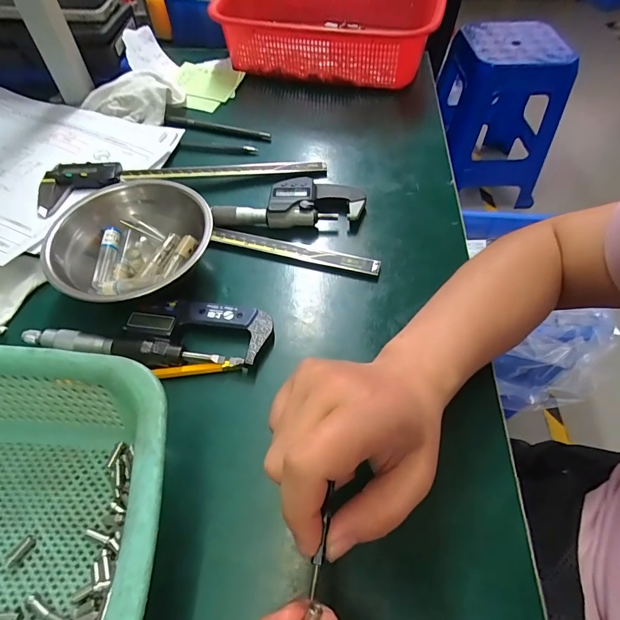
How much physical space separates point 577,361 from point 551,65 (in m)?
0.892

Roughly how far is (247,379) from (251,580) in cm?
12.6

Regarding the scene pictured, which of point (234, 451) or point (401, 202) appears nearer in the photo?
point (234, 451)

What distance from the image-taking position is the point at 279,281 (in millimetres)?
347

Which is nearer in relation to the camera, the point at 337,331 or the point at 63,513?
the point at 63,513

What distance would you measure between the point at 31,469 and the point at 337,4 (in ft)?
2.149

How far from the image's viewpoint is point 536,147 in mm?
1251

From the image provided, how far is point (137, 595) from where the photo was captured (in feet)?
0.542

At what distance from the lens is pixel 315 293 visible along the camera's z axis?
0.337m

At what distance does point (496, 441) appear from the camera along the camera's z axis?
26.2 cm

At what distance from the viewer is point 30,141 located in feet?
1.438

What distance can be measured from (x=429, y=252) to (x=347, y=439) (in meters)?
0.243

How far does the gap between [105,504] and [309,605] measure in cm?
15.3

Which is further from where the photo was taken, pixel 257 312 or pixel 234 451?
pixel 257 312

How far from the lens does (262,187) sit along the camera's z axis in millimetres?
407

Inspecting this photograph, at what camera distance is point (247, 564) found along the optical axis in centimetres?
23.1

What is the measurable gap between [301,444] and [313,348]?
0.154 metres

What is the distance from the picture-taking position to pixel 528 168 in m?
1.281

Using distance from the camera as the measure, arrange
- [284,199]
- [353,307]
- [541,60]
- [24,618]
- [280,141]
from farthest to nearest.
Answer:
1. [541,60]
2. [280,141]
3. [284,199]
4. [353,307]
5. [24,618]

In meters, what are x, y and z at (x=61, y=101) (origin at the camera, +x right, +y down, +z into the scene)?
(-0.304, -0.255, 0.489)

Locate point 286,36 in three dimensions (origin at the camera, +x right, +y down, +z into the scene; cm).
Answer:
(-2.7, -31.7, 46.3)

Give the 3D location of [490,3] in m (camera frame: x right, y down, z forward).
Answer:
(0.963, -1.635, 2.130)

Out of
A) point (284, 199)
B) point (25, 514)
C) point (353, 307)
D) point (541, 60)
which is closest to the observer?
point (25, 514)
